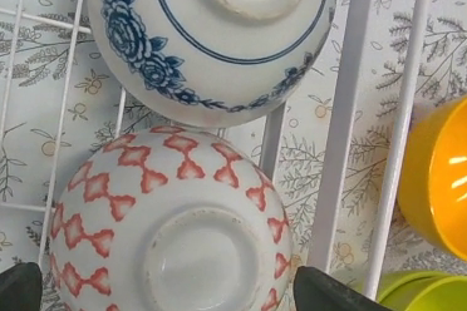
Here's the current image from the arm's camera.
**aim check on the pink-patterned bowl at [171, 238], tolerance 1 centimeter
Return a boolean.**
false

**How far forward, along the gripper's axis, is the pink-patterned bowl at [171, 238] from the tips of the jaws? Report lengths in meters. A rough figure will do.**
0.03 meters

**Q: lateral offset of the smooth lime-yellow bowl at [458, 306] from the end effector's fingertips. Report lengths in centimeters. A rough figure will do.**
18 centimeters right

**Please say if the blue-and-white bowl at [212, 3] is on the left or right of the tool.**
right

